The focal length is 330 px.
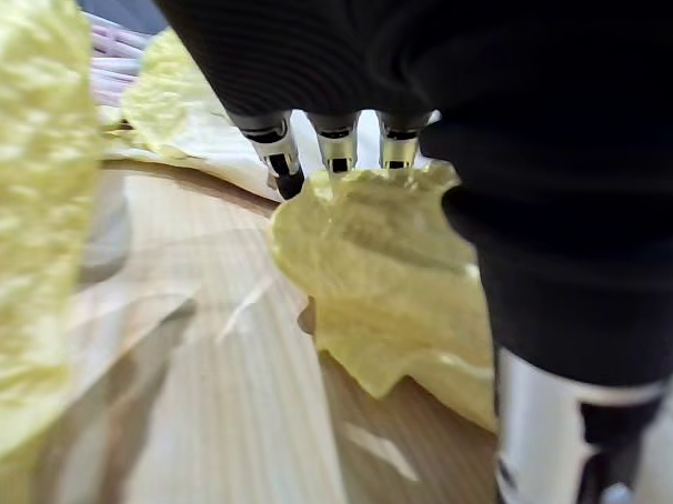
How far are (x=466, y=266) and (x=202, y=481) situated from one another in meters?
0.102

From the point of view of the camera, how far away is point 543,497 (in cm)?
6.8

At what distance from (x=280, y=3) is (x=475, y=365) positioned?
111mm

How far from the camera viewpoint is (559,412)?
0.203 feet

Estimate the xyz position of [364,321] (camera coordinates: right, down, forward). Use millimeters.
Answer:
(11, 26, 126)

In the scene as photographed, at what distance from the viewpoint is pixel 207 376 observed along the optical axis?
12.2 cm

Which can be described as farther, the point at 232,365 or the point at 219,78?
the point at 232,365

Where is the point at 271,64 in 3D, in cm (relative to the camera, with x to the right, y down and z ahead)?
(-1.4, -4.2, 7.7)

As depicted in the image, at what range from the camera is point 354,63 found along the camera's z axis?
72mm

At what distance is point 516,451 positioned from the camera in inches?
2.77

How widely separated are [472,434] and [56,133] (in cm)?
21.8

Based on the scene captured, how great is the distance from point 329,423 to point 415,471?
0.031m

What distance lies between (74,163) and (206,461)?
0.152 m

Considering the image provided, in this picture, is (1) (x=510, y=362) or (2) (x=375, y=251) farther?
(2) (x=375, y=251)

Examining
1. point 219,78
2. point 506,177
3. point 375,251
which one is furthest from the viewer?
point 375,251

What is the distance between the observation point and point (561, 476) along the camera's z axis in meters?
0.065

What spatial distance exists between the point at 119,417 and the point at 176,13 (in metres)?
0.112

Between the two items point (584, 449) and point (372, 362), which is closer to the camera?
point (584, 449)

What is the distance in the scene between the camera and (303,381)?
12.4 centimetres

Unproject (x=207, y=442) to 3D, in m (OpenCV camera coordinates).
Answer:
(-0.039, 0.058, 0.104)

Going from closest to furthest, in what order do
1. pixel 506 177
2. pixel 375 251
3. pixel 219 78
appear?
pixel 506 177, pixel 219 78, pixel 375 251

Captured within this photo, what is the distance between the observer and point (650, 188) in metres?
0.043

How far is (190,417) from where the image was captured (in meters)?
0.109
